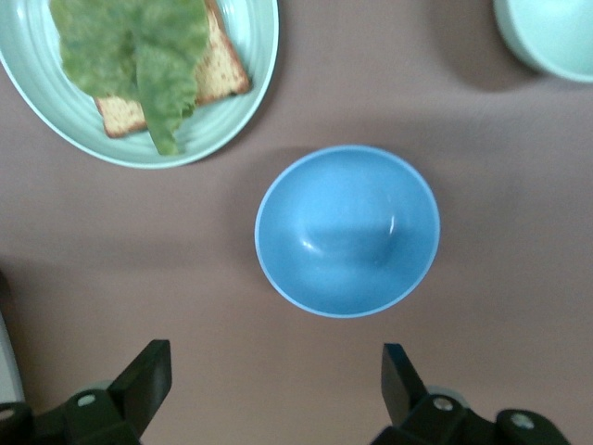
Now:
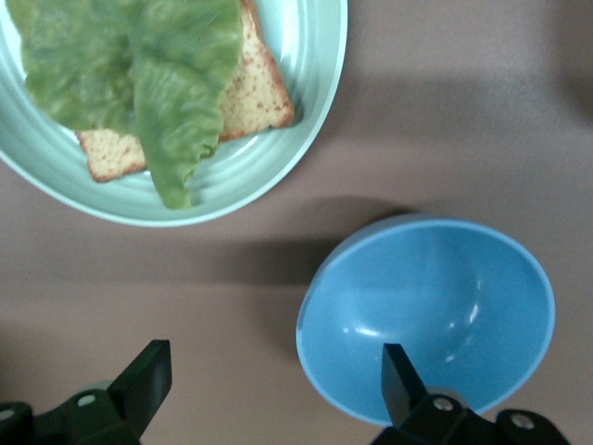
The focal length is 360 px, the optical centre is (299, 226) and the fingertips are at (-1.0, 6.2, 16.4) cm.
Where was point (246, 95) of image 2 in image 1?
[214, 69]
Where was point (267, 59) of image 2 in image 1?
[227, 44]
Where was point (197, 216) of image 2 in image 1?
[182, 159]
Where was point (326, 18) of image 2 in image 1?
[265, 16]
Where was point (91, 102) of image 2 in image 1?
[106, 77]
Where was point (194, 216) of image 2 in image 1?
[179, 159]
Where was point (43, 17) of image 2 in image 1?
[74, 20]
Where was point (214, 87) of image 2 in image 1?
[190, 62]
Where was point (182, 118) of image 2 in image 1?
[169, 84]
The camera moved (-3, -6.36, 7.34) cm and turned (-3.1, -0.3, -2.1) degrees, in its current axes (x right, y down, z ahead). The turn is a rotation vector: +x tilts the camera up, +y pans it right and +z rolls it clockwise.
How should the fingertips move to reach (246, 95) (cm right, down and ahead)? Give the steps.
In image 1: (214, 69)
Lens distortion: small
Corrected for the turn = (214, 69) rotated by (3.1, 0.3, 2.1) degrees = (220, 42)
Parallax in y = 42 - 95 = -53 px
Pixels from centre = 42 - 226 = -184 px
Depth = (focal length * move down - pixels from centre * move ahead) / parallax = (360 * (-6.36) - (-184) * 7.34) / (-53) = (-2289.6 - (-1350.56)) / (-53) = -939.04 / (-53) = 17.7 cm
Right of the camera = (x - centre x) * depth / focal length = (246 - 299) * 17.7 / 360 = -2.6 cm
Down from the camera = (y - centre y) * depth / focal length = (95 - 226) * 17.7 / 360 = -6.4 cm
Offset = (right, down, depth) - fingertips = (-2.6, -6.4, 17.7) - (-1.0, 6.2, 16.4) = (-1.6, -12.6, 1.3) cm
Is that point where the fingertips would close? no
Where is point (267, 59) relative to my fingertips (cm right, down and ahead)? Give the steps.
In image 1: (227, 44)
Lens distortion: small
Corrected for the turn = (227, 44) rotated by (3.1, 0.3, 2.1) degrees = (234, 16)
Parallax in y = 16 - 59 = -43 px
Pixels from centre = 16 - 226 = -210 px
Depth = (focal length * move down - pixels from centre * move ahead) / parallax = (360 * (-6.36) - (-210) * 7.34) / (-43) = (-2289.6 - (-1541.4)) / (-43) = -748.2 / (-43) = 17.4 cm
Right of the camera = (x - centre x) * depth / focal length = (267 - 299) * 17.4 / 360 = -1.5 cm
Down from the camera = (y - centre y) * depth / focal length = (59 - 226) * 17.4 / 360 = -8.1 cm
Offset = (right, down, depth) - fingertips = (-1.5, -8.1, 17.4) - (-1.0, 6.2, 16.4) = (-0.5, -14.3, 1.0) cm
Is that point where the fingertips would close? no
